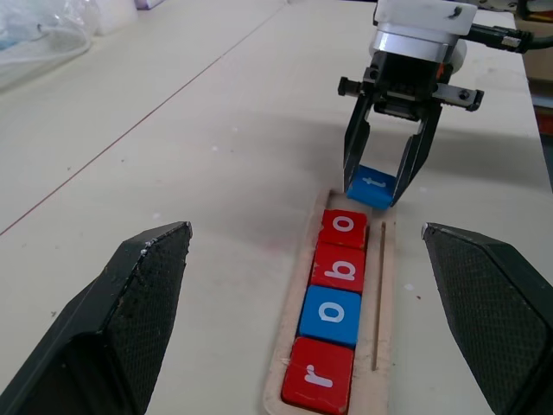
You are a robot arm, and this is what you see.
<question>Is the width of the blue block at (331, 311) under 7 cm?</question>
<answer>yes</answer>
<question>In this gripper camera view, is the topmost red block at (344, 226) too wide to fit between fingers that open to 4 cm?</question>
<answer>no</answer>
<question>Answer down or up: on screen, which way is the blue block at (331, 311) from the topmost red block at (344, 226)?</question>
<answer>down</answer>
